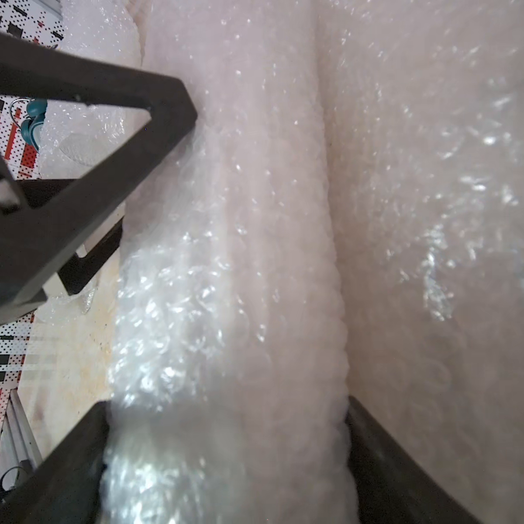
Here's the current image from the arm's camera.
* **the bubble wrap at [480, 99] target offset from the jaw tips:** 92 mm right; 88 mm up; 57 mm forward
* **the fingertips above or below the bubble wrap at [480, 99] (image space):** below
